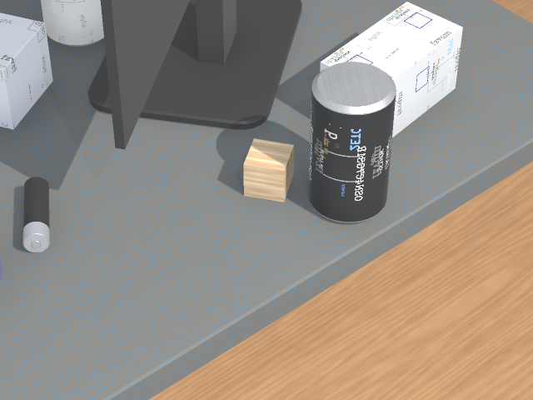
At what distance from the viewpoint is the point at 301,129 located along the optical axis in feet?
3.806

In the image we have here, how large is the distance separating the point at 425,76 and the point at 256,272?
253mm

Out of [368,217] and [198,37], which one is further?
[198,37]

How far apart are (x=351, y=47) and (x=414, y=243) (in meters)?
1.120

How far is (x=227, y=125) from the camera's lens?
3.792 ft

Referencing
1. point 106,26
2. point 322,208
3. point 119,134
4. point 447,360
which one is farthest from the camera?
point 447,360

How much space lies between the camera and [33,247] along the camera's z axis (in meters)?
1.038

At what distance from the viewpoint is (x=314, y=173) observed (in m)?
1.051

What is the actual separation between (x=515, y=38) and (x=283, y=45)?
23.0 cm

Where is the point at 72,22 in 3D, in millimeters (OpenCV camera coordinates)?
(-184, -169, 1228)

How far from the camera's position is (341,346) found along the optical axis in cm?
204.6

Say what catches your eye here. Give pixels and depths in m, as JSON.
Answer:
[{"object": "cube", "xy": [268, 170], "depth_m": 1.069}, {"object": "can", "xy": [351, 141], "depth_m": 1.005}]

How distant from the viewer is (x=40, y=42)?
3.832 ft

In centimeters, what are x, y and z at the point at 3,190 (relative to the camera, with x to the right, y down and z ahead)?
(-22.3, -0.8, 109.9)

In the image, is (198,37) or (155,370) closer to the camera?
(155,370)

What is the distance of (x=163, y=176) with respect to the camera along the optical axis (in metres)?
1.113

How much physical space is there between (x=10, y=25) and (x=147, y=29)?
0.648ft

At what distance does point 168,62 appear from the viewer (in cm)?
121.8
